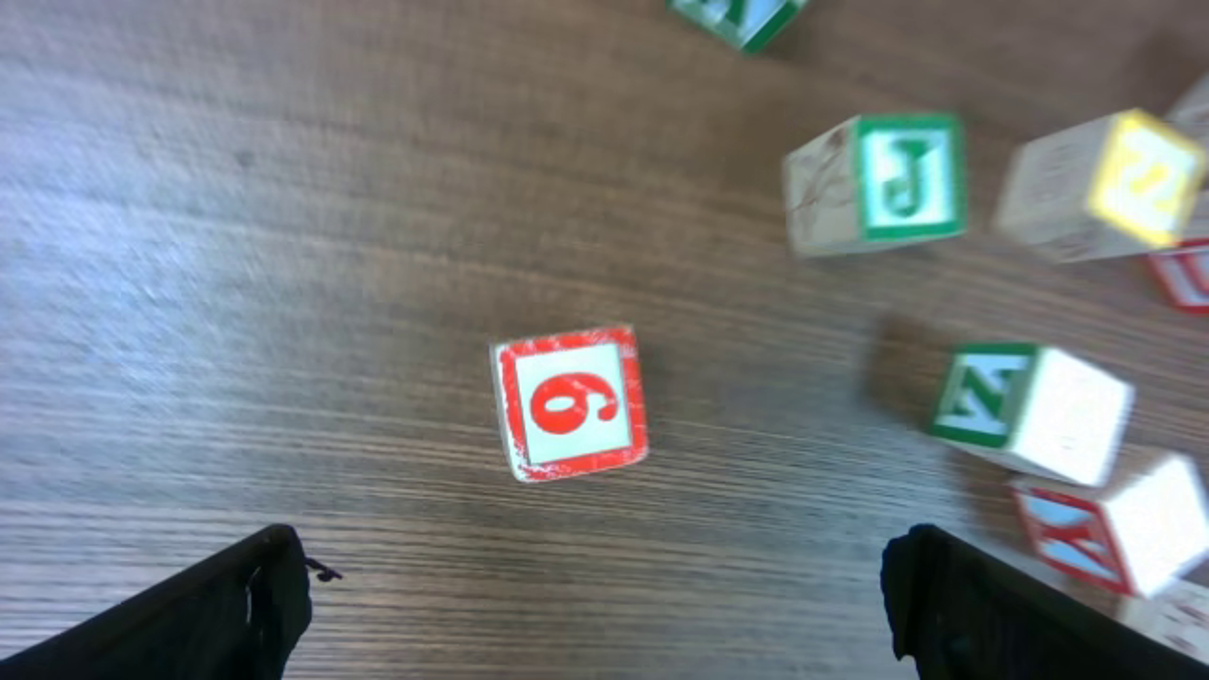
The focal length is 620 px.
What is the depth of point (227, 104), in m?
0.148
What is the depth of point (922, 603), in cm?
8.9
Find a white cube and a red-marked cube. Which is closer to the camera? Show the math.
White cube: at (1119, 535), depth ≈ 16.8 cm
Red-marked cube: at (569, 378), depth ≈ 13.4 cm
Comparison: 13.4 < 16.8
Closer to the camera: red-marked cube
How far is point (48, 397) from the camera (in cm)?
13.9
